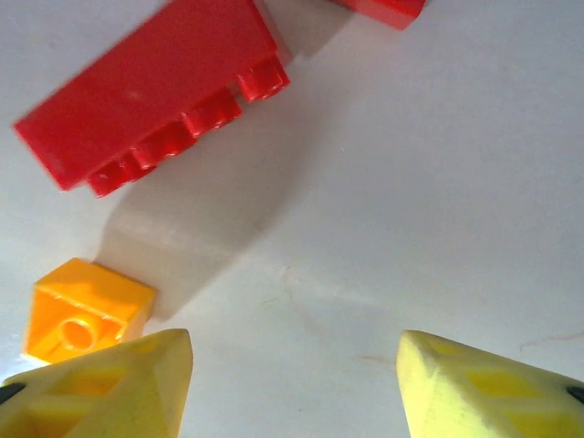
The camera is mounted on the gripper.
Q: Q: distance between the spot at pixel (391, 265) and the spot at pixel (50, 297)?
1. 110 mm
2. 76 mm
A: 1.
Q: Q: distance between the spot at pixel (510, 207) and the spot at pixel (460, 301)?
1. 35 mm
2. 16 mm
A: 1.
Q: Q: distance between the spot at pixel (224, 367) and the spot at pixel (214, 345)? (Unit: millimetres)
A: 11 mm
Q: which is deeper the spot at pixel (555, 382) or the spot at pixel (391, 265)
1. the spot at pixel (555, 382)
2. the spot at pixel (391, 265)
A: 2.
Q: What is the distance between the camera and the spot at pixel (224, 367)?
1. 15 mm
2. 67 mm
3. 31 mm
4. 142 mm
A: 4.
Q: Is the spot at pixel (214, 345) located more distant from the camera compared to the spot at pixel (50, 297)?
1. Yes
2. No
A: 1.
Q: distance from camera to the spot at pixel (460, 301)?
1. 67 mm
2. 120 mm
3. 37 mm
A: 2.
